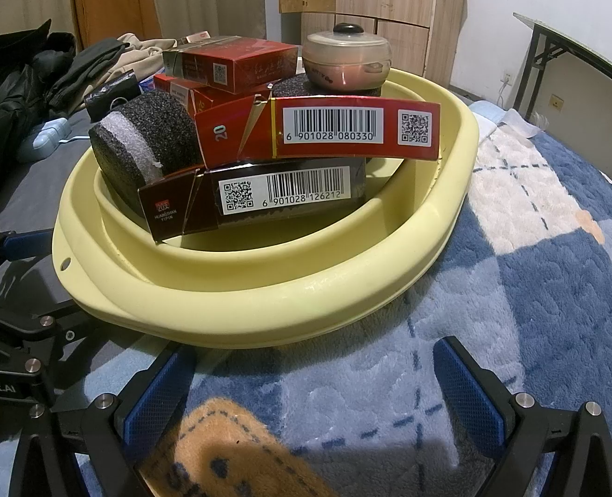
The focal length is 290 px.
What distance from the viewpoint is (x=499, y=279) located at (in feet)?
0.419

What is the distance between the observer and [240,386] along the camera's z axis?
0.106m

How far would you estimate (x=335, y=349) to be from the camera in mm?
114

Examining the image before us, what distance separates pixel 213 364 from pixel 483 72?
7.401 feet

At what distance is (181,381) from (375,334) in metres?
0.083

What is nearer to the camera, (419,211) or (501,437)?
(501,437)

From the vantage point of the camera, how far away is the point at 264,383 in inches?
4.20

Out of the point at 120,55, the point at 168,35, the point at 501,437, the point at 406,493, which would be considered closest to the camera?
the point at 501,437

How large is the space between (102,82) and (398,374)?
60.0 cm

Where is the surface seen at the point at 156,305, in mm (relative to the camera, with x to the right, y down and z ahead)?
(-50, 19, 86)

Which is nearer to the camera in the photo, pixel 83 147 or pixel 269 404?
pixel 269 404

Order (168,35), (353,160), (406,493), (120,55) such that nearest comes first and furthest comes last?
1. (406,493)
2. (353,160)
3. (120,55)
4. (168,35)

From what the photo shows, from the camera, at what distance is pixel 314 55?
137 millimetres

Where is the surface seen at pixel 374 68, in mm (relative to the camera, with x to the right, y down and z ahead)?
(38, -101, 136)

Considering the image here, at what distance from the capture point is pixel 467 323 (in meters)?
0.116

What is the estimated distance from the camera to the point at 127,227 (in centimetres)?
12.6

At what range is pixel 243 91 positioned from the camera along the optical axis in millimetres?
153

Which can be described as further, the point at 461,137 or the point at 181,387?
the point at 461,137

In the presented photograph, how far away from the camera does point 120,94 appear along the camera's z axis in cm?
31.4

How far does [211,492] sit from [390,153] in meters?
0.157

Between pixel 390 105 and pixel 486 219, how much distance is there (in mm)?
100

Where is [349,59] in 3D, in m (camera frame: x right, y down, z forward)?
(0.023, -0.102, 0.130)

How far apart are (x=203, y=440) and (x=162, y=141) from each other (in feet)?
0.470
